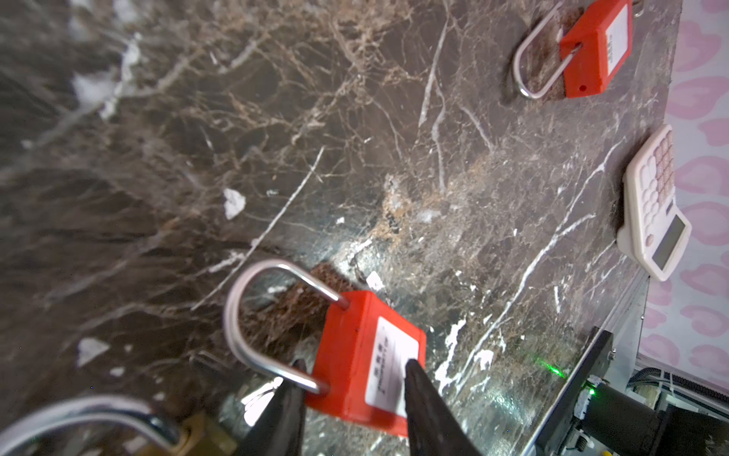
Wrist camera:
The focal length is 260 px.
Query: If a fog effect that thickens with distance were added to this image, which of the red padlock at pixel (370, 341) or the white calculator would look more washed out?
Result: The white calculator.
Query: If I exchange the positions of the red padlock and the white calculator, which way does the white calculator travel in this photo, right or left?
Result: Left.
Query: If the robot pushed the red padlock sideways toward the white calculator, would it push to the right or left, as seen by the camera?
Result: Right.
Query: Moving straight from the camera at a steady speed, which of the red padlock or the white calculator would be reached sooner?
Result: The red padlock.
